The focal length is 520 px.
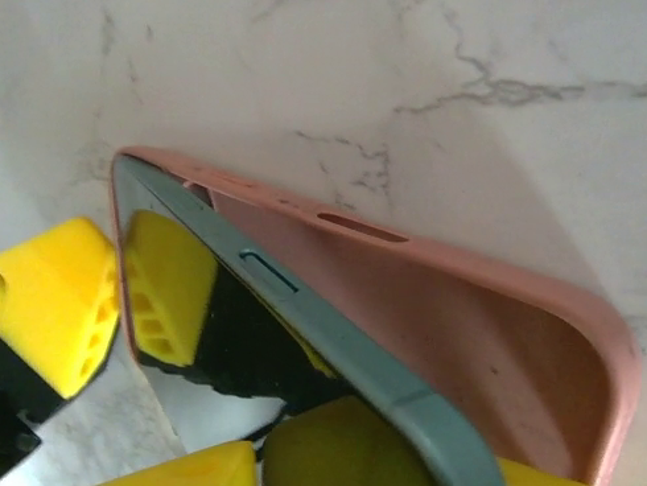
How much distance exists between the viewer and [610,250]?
0.248ft

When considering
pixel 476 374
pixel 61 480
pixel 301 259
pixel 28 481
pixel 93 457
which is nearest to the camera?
pixel 476 374

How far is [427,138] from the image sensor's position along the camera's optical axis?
0.095 meters

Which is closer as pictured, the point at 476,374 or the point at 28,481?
the point at 476,374

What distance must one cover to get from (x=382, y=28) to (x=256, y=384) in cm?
7.0

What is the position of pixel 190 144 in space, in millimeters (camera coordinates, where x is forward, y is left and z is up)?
(149, 37, 28)

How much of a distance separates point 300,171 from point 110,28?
0.096 metres

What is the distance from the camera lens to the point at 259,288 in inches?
3.36

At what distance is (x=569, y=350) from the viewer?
7.7 centimetres

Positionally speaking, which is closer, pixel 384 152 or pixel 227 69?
pixel 384 152

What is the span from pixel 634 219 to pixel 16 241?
0.969 ft

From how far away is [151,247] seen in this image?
0.130 m

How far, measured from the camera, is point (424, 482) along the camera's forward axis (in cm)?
5.8

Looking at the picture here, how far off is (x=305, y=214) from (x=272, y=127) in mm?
25

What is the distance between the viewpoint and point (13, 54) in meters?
0.236

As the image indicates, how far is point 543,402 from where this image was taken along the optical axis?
82 mm

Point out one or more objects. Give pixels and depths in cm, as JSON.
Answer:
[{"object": "pink case", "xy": [452, 333], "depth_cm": 9.2}]

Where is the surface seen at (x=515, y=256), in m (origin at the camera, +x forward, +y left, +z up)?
(0.086, -0.032, -0.002)
